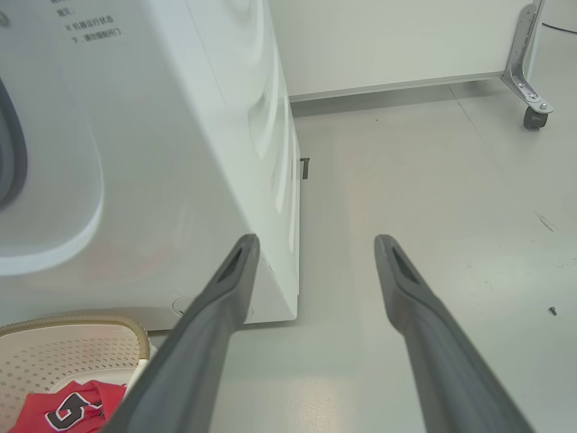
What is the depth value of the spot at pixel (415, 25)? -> 25.3 inches
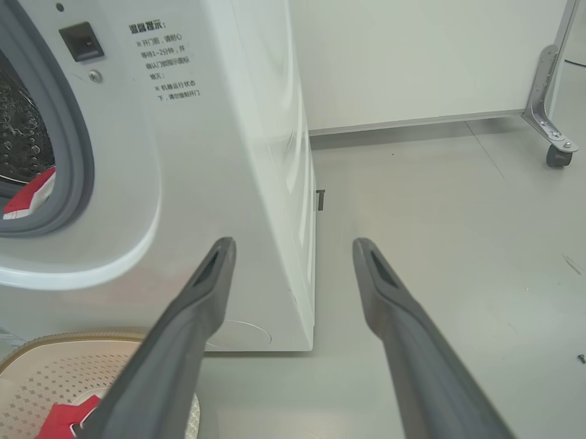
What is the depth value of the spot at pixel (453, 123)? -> 35.2 inches
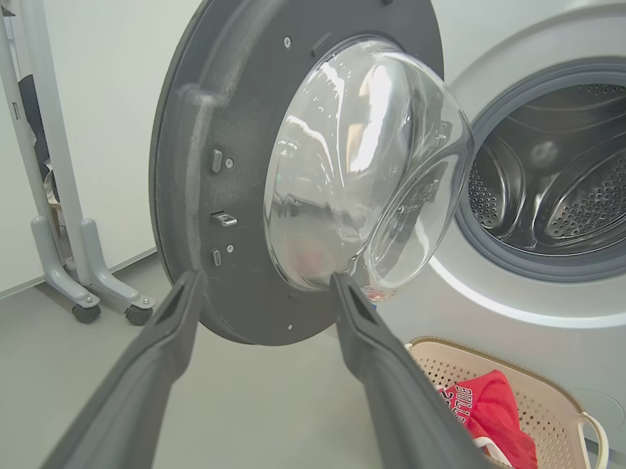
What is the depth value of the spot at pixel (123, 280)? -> 32.4 inches
